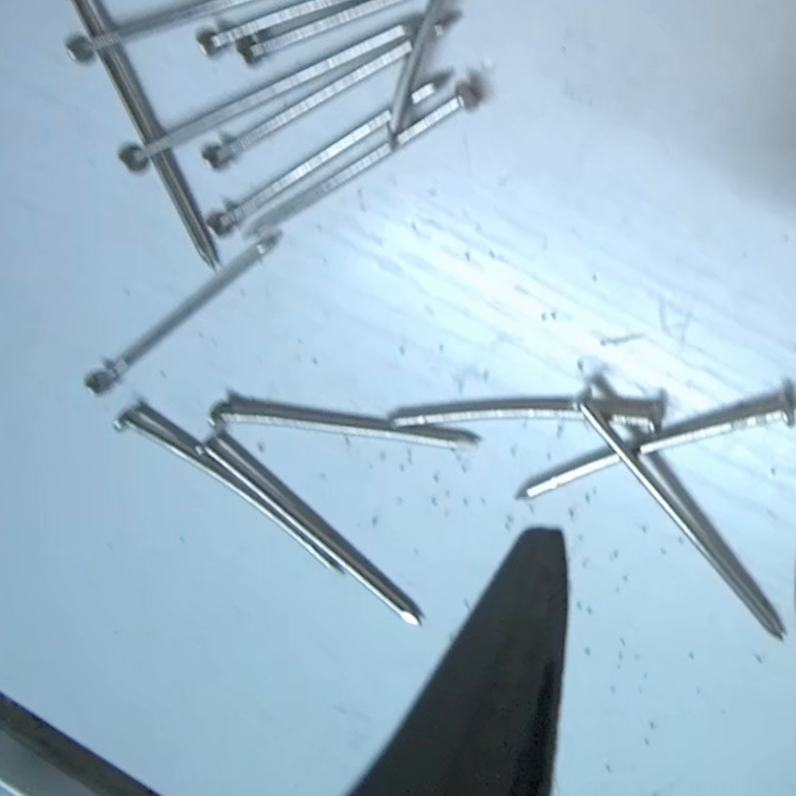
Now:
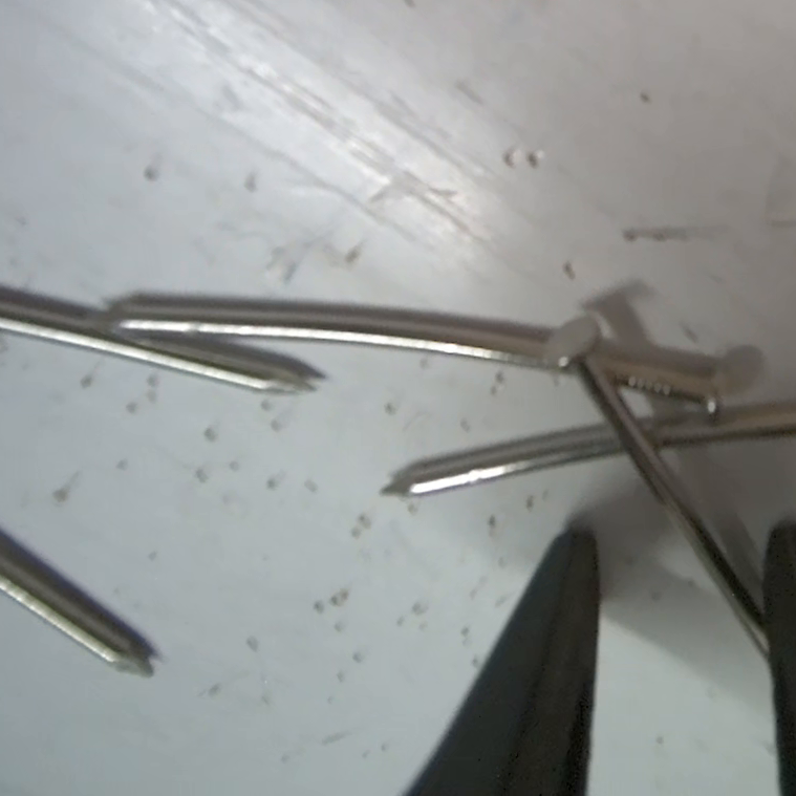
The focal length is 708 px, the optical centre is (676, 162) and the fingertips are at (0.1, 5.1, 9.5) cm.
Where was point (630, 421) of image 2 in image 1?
[618, 440]
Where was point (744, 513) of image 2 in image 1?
[690, 488]
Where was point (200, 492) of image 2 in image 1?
[434, 511]
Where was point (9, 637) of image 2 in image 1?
[356, 608]
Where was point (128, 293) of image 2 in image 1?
[396, 407]
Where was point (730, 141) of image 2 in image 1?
[635, 290]
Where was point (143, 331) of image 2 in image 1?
[404, 425]
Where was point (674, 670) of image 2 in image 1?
[686, 603]
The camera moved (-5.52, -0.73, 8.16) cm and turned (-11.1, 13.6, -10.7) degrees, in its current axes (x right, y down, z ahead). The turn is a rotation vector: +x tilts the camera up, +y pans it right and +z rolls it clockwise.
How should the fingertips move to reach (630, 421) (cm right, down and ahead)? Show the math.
Match in image 1: (618, 440)
Lens distortion: small
With the camera's turn undone = (618, 440) rotated by (11.1, -13.6, 10.7) degrees = (411, 271)
Shift in x = 411 - 630 = -219 px
Pixels from centre = 411 - 676 = -265 px
Depth = (focal length · move right - pixels from centre · move ahead) / shift = (708 · (-5.52) - (-265) · 8.16) / (-219) = (-3908.16 - (-2162.4)) / (-219) = -1745.76 / (-219) = 8.0 cm
Right of the camera ≈ -0.5 cm
Down from the camera ≈ 2.7 cm
From the fingertips = (right, down, depth) - fingertips = (-0.5, 2.7, 8.0) - (0.1, 5.1, 9.5) = (-0.6, -2.4, -1.5) cm
Between the fingers? no
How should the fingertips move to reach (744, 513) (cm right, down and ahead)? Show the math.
Match in image 1: (690, 488)
Lens distortion: small
With the camera's turn undone = (690, 488) rotated by (11.1, -13.6, 10.7) degrees = (478, 323)
Shift in x = 478 - 744 = -266 px
Pixels from centre = 478 - 676 = -198 px
Depth = (focal length · move right - pixels from centre · move ahead) / shift = (708 · (-5.52) - (-198) · 8.16) / (-266) = (-3908.16 - (-1615.68)) / (-266) = -2292.48 / (-266) = 8.6 cm
Right of the camera ≈ 0.8 cm
Down from the camera ≈ 4.0 cm
From the fingertips = (right, down, depth) - fingertips = (0.8, 4.0, 8.6) - (0.1, 5.1, 9.5) = (0.7, -1.1, -0.9) cm
Between the fingers? maybe
